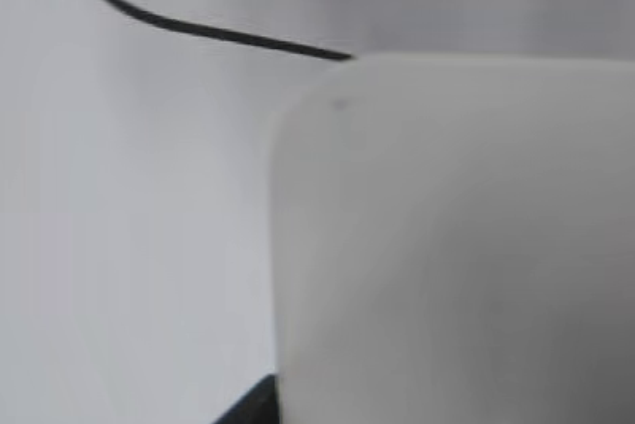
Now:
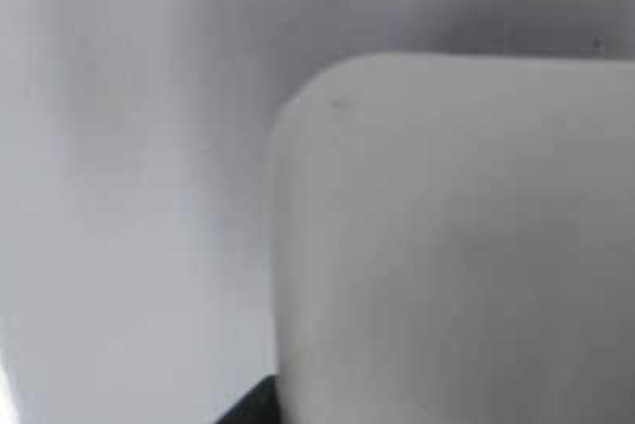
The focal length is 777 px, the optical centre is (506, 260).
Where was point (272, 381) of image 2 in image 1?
on the gripper
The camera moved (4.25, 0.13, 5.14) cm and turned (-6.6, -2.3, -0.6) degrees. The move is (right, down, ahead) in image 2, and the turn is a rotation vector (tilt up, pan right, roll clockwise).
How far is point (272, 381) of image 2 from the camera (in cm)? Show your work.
In image 1: it moves with the camera, so can't triangulate
Depth ~ 11.3 cm
